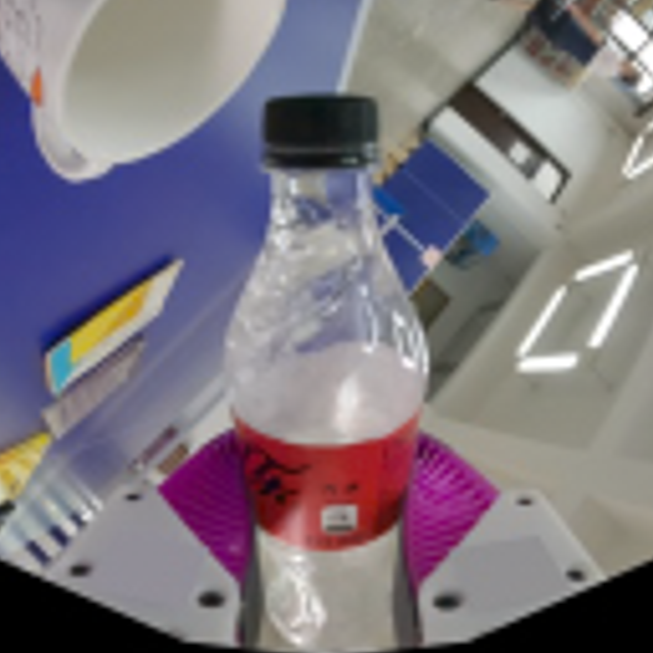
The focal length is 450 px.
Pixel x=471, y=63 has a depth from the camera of 18.8 ft.
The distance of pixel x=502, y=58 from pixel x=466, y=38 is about 11.9 ft.
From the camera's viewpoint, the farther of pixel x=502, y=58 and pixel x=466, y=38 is pixel x=502, y=58.
